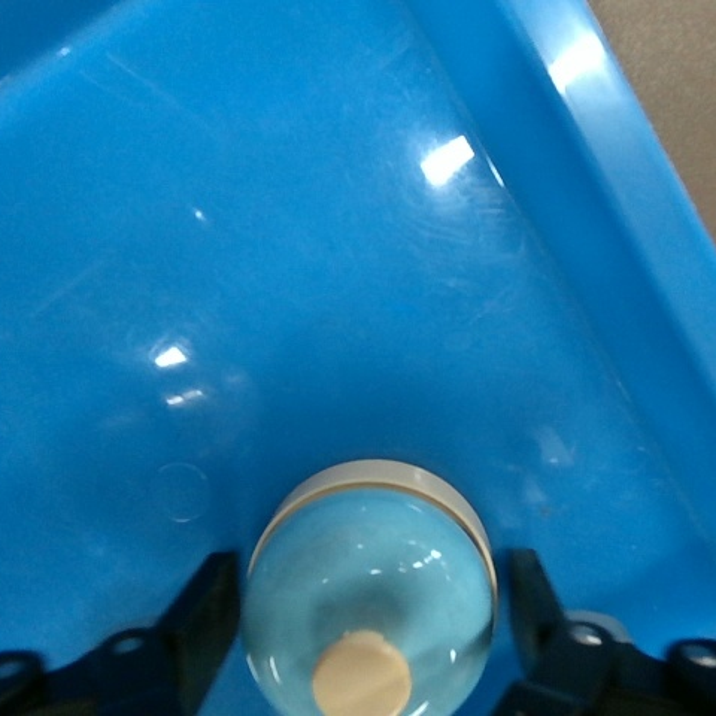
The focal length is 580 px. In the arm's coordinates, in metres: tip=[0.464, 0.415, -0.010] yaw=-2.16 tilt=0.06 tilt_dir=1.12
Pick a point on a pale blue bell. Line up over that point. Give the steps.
Pale blue bell: pixel (369, 597)
Where the gripper would land: (372, 570)
Offset right in the picture: about 0.004 m
Offset up in the picture: about 0.014 m (as if seen from straight overhead; perspective puts the point's pixel below the landing spot)
Picture right, in the arm's axes = (cos(yaw), sin(yaw)) = (cos(-2.16), sin(-2.16)) = (-0.556, -0.831)
Picture up, in the arm's axes = (-sin(yaw), cos(yaw)) = (0.831, -0.556)
Move = offset right * picture right + offset up * picture up = 0.004 * (-0.556, -0.831) + 0.014 * (0.831, -0.556) = (0.009, -0.011) m
Goal = tip + move = (0.464, 0.415) + (0.009, -0.011) = (0.473, 0.404) m
Length of the move = sqrt(0.009^2 + (-0.011)^2) = 0.014 m
Lined up before moving (within 0.02 m)? 0.014 < 0.02, so yes
